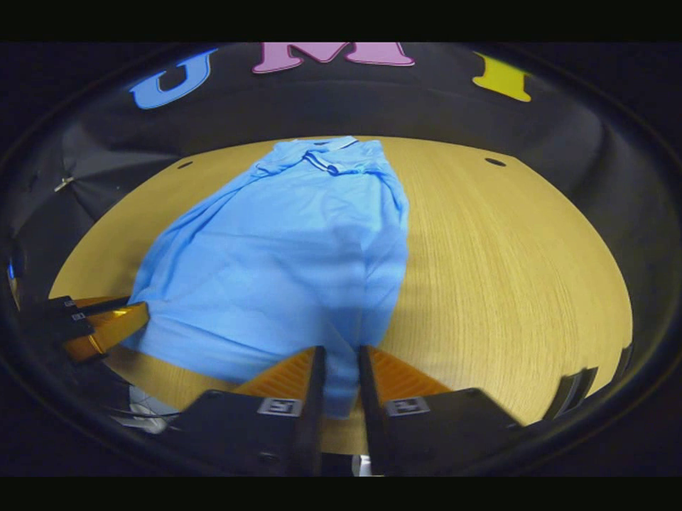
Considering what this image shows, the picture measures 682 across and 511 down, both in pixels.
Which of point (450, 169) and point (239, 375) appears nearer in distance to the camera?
point (239, 375)

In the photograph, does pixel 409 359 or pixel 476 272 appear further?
pixel 476 272

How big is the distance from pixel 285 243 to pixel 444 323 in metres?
0.18

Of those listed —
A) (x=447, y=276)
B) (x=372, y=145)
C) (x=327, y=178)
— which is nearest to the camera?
(x=447, y=276)

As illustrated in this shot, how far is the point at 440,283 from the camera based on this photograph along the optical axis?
0.19m

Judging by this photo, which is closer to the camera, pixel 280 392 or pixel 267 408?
pixel 267 408

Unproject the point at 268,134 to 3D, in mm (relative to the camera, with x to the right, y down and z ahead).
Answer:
(-233, -463, 563)

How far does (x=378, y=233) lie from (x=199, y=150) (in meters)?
0.81

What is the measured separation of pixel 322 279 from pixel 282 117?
2.014 feet

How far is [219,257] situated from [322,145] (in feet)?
1.34

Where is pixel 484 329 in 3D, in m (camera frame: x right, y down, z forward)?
(0.130, 0.072, 0.149)

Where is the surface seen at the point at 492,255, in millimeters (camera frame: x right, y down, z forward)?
(181, -5, 207)

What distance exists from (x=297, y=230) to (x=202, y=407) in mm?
222

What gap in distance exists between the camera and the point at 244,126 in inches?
20.21

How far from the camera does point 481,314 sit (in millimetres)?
159

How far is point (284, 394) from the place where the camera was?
7.6cm

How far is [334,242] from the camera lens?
0.23 meters

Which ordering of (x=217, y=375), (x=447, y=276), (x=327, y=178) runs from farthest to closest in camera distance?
(x=327, y=178) → (x=447, y=276) → (x=217, y=375)

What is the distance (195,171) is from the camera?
0.46 metres

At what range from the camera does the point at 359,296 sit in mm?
178

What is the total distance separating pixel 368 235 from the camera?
0.23 metres

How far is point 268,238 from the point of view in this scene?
236mm

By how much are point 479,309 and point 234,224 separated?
30.6 cm
